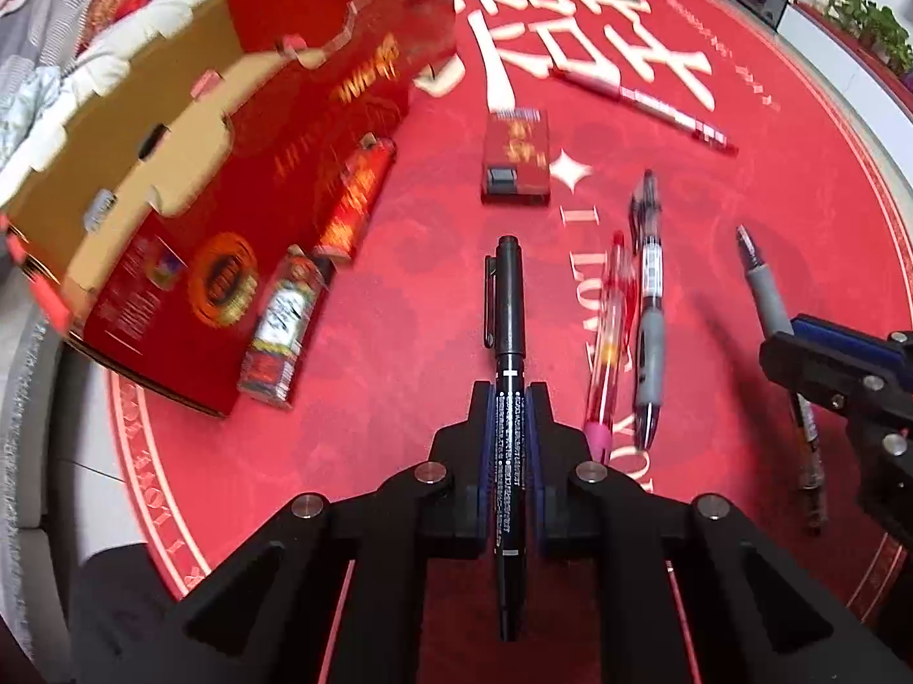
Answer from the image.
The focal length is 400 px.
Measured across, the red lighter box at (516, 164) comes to 3.5 cm.
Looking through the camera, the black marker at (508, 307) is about 13.5 cm away.
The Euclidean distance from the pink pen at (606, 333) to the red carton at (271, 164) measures 14.7 cm.
